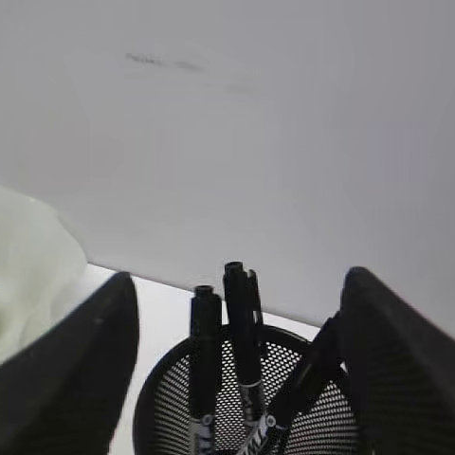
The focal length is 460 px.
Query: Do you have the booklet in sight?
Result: no
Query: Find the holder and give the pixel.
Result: (166, 398)
